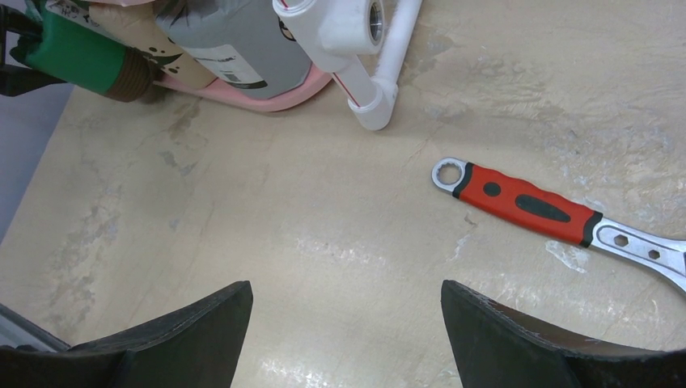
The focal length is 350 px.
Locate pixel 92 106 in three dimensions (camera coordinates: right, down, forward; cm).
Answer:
(-41.6, -15.0, 56.3)

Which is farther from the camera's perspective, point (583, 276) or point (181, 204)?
point (181, 204)

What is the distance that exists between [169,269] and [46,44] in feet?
0.886

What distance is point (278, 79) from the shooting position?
360 mm

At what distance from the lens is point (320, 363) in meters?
0.320

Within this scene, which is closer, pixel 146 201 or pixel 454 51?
pixel 454 51

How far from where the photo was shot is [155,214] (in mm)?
445

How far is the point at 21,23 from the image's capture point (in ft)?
1.177

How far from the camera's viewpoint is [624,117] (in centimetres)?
28.6

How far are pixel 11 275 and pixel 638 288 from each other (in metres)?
0.761

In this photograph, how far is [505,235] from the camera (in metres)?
0.294

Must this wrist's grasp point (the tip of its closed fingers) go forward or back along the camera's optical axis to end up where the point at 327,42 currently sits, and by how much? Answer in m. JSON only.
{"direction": "forward", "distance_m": 0.077}

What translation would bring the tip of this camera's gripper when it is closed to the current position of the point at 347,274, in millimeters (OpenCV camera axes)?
(1, 36, 187)

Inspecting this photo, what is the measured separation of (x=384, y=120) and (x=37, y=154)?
0.621 meters

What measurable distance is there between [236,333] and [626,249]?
0.898 feet

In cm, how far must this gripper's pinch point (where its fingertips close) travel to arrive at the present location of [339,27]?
15.4

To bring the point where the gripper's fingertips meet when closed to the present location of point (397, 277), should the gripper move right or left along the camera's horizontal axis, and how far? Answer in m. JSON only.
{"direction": "right", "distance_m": 0.046}

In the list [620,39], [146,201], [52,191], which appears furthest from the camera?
[52,191]

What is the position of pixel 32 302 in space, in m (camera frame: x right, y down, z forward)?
(-0.441, 0.145, 0.484)

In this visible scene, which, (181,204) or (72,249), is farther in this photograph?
(72,249)

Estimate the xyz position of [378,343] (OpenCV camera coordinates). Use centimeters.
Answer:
(2.6, 12.7, 30.6)

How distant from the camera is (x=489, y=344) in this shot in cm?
9.7

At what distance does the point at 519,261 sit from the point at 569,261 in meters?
0.035

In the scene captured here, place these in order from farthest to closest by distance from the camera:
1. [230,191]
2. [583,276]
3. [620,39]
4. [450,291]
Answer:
1. [230,191]
2. [620,39]
3. [583,276]
4. [450,291]

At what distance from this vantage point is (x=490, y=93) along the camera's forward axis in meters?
0.332

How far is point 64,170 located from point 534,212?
0.650 meters

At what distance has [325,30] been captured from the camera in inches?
8.50
